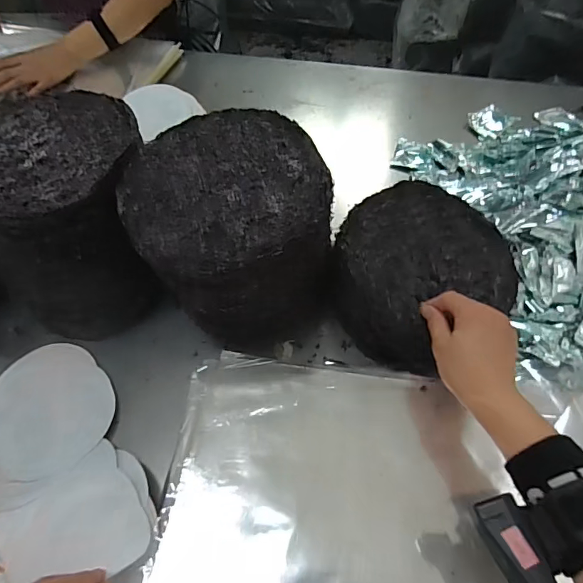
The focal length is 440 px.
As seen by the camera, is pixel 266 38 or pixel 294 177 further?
pixel 266 38

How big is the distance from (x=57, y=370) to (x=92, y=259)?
0.160m

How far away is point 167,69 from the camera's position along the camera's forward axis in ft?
3.128

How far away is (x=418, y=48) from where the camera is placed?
1.644 metres

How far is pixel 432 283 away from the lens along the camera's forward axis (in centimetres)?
51.8

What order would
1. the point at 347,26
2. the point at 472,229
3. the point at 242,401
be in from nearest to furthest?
the point at 242,401 → the point at 472,229 → the point at 347,26

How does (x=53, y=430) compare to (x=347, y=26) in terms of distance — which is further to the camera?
(x=347, y=26)

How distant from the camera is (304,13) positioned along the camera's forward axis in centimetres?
228.6

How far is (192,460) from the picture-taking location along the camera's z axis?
46.0cm

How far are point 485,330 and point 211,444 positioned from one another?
0.978 ft

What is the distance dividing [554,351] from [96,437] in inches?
20.98

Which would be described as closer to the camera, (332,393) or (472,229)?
(332,393)

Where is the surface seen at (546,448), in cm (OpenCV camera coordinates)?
(19.6, 12.1, 34.1)

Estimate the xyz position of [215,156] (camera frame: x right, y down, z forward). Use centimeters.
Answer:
(-8.0, -14.2, 46.6)

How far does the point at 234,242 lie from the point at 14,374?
1.161 ft

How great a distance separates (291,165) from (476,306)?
0.752 ft

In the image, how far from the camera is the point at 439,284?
517 mm

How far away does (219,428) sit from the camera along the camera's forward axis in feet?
1.570

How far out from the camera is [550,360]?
504mm

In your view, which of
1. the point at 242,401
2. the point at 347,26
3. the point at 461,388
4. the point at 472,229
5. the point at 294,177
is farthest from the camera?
the point at 347,26

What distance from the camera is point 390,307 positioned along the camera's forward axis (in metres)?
0.494

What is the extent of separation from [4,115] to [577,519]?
2.244ft

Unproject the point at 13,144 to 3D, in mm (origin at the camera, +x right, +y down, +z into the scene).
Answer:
(-309, -164, 494)
